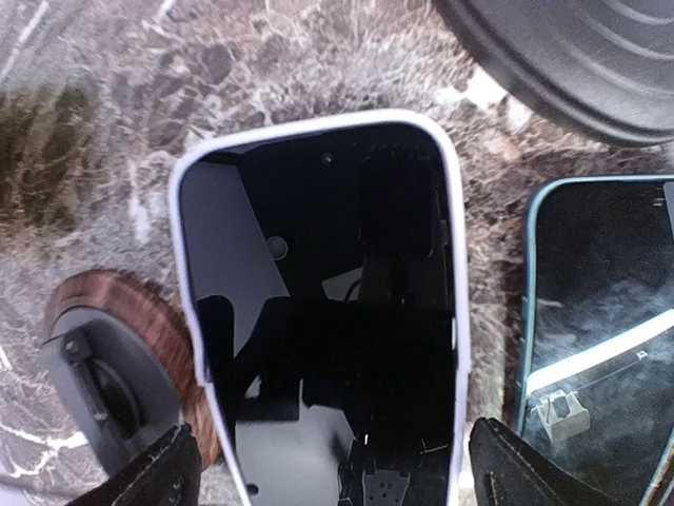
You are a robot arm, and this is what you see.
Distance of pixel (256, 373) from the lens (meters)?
0.100m

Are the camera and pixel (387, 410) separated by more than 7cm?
Yes

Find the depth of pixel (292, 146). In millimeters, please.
87mm

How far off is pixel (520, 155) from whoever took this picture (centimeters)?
8.5cm

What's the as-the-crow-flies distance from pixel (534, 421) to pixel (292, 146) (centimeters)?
10.5cm

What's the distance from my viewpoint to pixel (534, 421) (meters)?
0.089m

